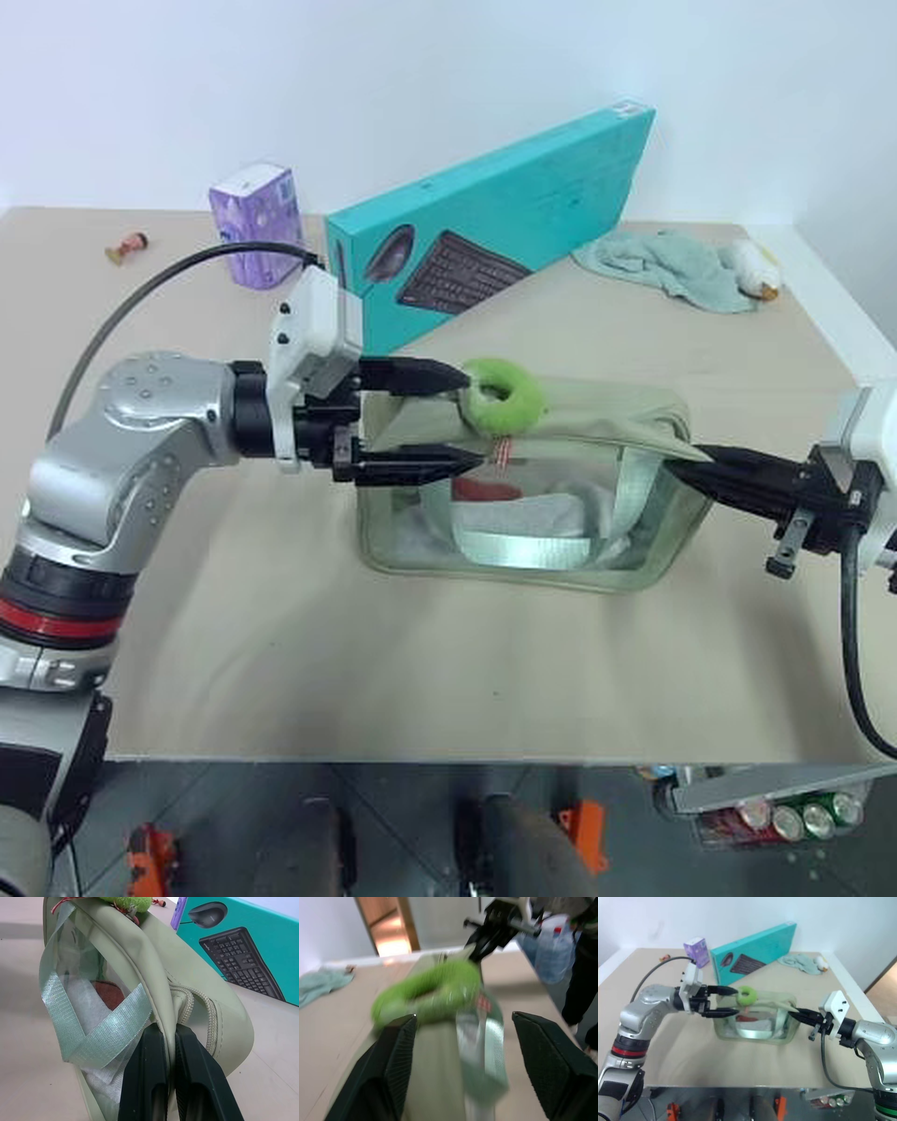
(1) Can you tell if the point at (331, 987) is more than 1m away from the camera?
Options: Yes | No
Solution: No
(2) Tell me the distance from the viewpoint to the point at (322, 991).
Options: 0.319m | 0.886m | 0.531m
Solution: 0.531m
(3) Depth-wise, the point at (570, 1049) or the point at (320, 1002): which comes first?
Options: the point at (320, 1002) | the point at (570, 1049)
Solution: the point at (570, 1049)
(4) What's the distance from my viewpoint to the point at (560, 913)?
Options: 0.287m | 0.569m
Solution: 0.287m
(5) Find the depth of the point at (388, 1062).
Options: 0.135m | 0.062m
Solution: 0.062m
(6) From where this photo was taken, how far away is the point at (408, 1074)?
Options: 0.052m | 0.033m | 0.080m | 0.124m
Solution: 0.080m
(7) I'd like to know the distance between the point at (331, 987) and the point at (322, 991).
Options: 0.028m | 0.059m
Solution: 0.028m
